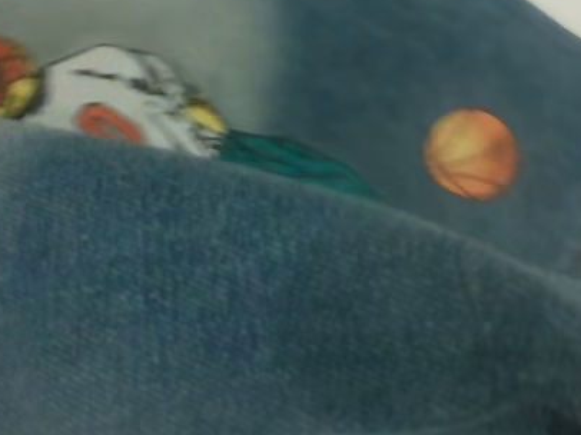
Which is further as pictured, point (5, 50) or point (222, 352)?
point (5, 50)

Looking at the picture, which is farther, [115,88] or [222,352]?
[115,88]

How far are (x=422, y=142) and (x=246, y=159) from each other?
0.059m

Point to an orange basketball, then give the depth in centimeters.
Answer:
[471,153], 28.8 centimeters

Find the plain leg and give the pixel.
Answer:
(202, 338)

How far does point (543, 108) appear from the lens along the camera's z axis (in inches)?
11.48

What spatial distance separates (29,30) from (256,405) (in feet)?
0.692

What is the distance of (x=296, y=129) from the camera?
0.954ft

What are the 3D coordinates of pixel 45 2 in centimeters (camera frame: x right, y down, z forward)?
(-8.3, -7.3, 29.7)

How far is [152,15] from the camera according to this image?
297mm

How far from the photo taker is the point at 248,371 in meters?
0.124

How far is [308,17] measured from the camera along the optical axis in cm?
29.8

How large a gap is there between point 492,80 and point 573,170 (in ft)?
0.132

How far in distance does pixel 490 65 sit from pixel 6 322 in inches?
8.21

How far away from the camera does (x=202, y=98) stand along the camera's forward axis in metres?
0.293

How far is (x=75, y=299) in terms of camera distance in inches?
5.12

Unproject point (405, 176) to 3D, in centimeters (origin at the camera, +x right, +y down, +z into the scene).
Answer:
(3.8, -1.3, 28.6)

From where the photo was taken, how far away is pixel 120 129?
291 millimetres
